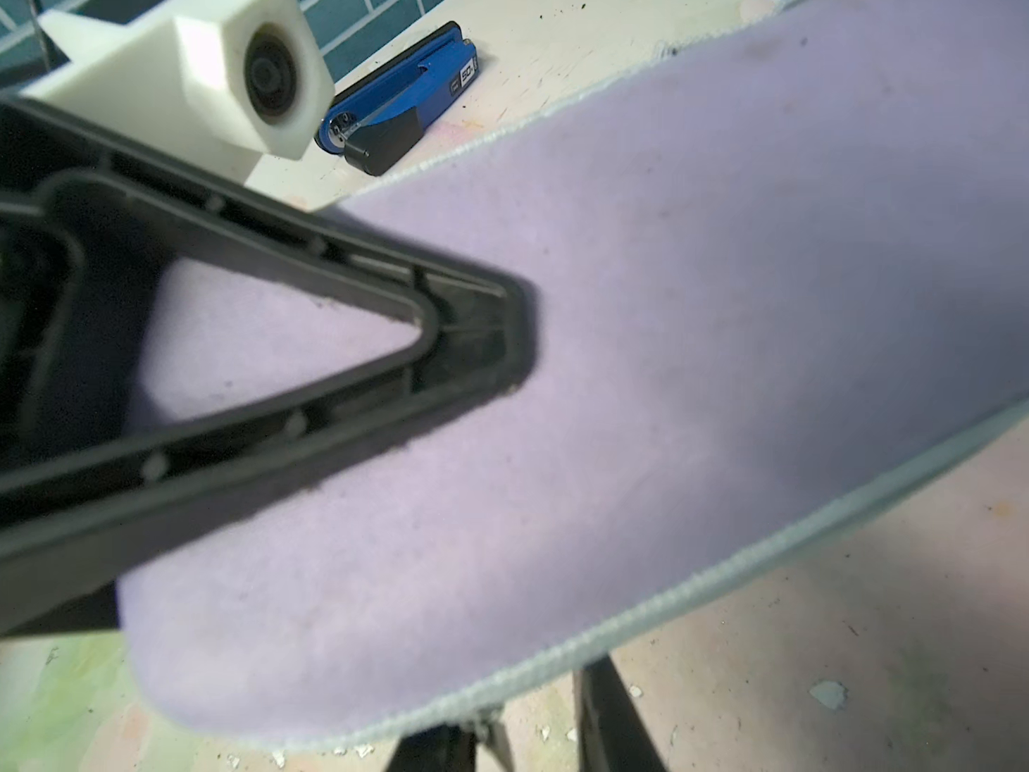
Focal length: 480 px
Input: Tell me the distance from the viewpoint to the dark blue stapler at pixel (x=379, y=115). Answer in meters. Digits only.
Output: 0.389
